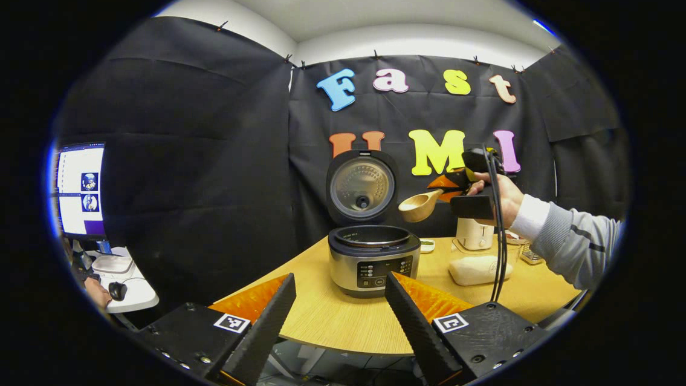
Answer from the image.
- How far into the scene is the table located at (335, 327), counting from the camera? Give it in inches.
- 10.8 inches.
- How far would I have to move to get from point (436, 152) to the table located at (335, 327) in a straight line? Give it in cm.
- 102.2 centimetres.
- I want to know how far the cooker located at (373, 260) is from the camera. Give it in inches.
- 14.1 inches.
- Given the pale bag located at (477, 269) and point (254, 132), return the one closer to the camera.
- The pale bag located at (477, 269).
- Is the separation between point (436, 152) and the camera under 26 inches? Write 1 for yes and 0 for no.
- 0
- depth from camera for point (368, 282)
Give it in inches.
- 14.2 inches.
